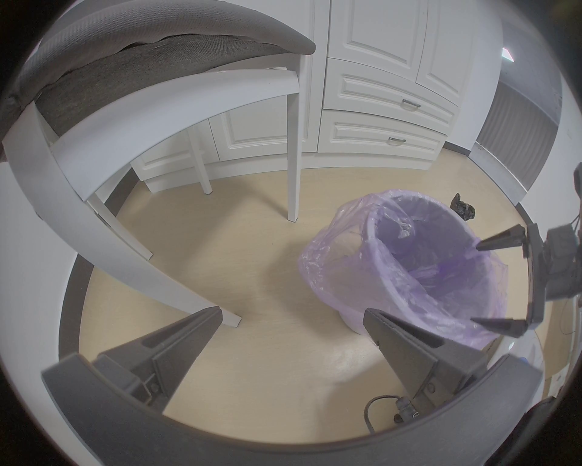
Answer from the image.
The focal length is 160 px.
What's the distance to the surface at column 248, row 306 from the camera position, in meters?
The surface at column 248, row 306 sits about 0.339 meters away.
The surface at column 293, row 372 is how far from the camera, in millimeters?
Maybe 257 millimeters.
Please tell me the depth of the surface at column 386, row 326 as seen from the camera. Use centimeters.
Maybe 6.3 centimeters.
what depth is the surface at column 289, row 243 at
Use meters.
That's 0.446 meters.
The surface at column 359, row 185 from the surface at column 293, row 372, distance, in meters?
0.673 meters or so.
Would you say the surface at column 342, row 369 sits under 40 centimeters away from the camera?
Yes.
